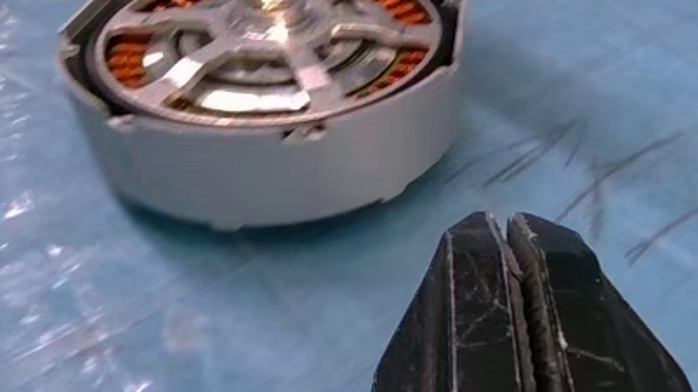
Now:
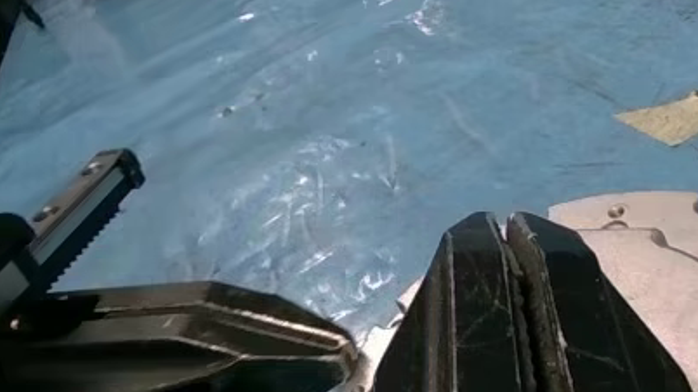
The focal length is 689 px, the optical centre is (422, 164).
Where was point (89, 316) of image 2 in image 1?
out of view
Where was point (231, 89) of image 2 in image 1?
out of view
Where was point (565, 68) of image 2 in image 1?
out of view
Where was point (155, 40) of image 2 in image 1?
out of view
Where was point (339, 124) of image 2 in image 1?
out of view
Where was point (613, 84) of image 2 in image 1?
out of view
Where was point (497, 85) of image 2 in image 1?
out of view
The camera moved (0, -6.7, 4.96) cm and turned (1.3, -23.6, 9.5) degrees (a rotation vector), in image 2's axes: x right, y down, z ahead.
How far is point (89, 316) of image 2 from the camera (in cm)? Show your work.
In image 1: out of view, so can't triangulate
Estimated depth ≈ 13.9 cm
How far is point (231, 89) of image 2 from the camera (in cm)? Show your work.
In image 1: out of view, so can't triangulate
Estimated depth ≈ 35.9 cm
